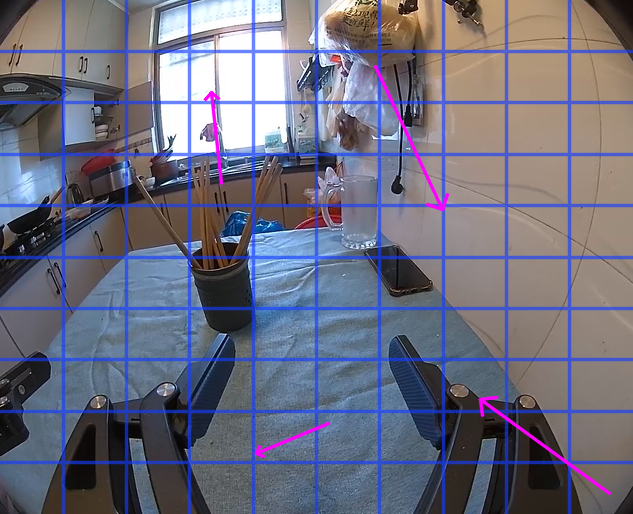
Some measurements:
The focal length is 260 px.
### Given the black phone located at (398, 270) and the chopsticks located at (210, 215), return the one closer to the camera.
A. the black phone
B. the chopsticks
B

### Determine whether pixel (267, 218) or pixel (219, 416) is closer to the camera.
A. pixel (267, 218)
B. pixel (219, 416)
B

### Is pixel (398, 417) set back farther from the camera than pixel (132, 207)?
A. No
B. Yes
A

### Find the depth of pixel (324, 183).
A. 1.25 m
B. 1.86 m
A

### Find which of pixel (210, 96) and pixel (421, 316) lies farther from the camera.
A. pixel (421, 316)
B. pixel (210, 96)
B

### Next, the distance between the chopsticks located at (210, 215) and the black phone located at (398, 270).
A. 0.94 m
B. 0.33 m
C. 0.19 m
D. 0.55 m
B

